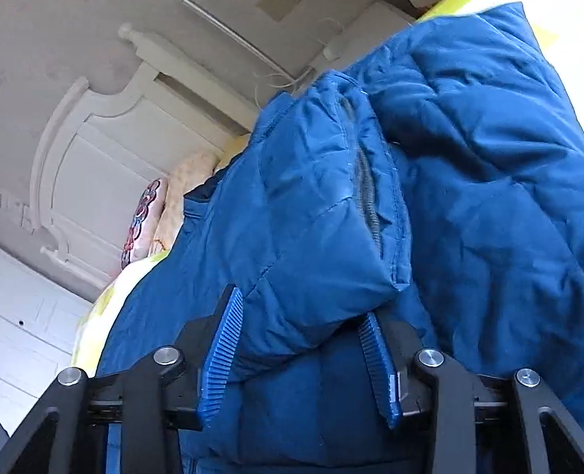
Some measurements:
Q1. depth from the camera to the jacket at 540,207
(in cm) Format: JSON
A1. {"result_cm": 9.0}

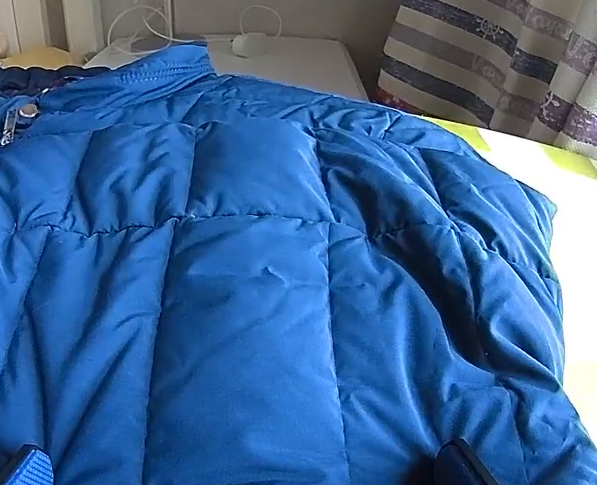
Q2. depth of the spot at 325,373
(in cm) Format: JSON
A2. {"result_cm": 11.5}

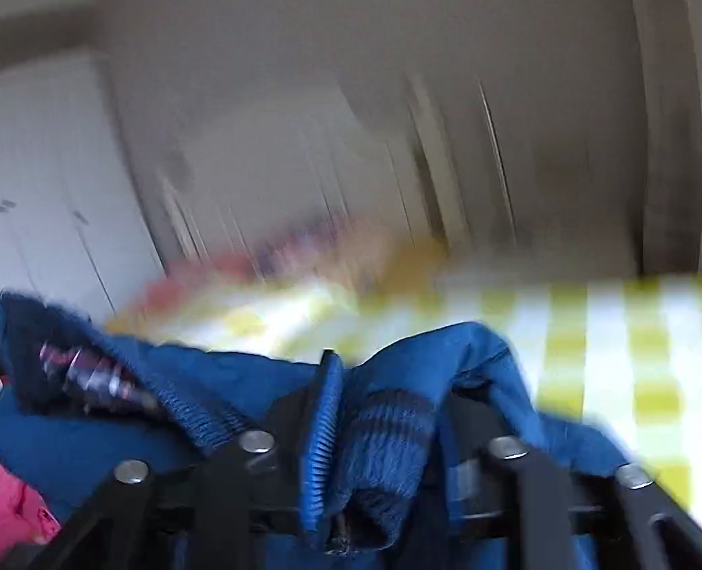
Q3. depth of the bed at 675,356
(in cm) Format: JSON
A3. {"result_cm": 37.1}

